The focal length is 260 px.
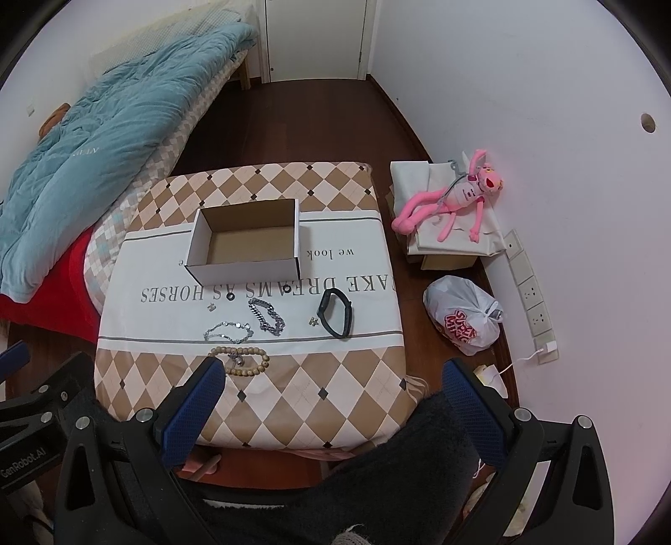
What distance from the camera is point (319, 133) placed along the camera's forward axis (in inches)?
53.07

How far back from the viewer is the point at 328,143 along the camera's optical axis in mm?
1306

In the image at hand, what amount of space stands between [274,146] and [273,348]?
1.279 m

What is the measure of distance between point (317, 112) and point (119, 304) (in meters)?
1.652

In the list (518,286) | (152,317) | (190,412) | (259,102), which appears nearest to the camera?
(190,412)

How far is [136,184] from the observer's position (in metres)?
0.512

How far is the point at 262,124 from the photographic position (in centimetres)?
138.3

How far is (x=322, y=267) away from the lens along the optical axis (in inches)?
17.39

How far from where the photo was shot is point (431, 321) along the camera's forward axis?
34.70 inches

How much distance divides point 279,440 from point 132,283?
408 millimetres

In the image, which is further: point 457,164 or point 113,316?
point 457,164

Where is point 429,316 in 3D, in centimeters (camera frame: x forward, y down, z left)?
(82.4, 10.5, -32.3)

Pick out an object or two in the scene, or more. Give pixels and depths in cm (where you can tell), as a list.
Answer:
- thin silver bracelet (229,330)
- empty cardboard box (245,240): 45.4 cm
- white plastic bag (464,314): 71.2 cm
- black smart band (336,312)
- wooden bead bracelet (238,359)
- pink plush toy (453,201): 81.1 cm

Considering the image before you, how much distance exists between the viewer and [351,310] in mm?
394

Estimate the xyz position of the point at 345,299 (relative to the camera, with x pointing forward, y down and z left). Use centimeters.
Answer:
(40.1, 2.2, -1.9)

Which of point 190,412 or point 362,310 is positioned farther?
point 362,310

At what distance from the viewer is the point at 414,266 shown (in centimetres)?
97.6

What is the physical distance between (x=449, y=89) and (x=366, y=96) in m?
1.078
